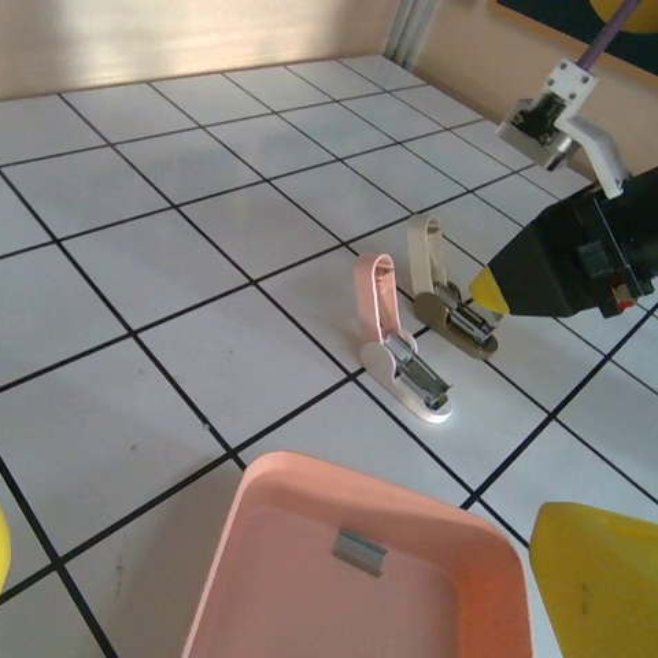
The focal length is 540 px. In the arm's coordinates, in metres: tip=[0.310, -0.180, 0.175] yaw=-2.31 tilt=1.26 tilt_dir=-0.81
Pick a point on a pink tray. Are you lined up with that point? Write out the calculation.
Pink tray: at (446, 596)
Spot straight below the gripper: below the image
Offset right in the image ≈ 0.123 m
Offset up in the image ≈ 0.053 m
Image right, in the arm's axes = (cos(yaw), sin(yaw)) = (cos(-2.31), sin(-2.31)) = (-0.674, -0.739)
Image up, in the arm's axes = (-sin(yaw), cos(yaw)) = (0.739, -0.674)
Move = offset right * image right + offset up * image up = 0.123 * (-0.674, -0.739) + 0.053 * (0.739, -0.674) = (-0.044, -0.127) m
New position = tip + move = (0.310, -0.180) + (-0.044, -0.127) = (0.266, -0.307) m
Length of the move = sqrt((-0.044)^2 + (-0.127)^2) = 0.134 m
Lined up (within 0.02 m)? 0.134 >= 0.02, so no
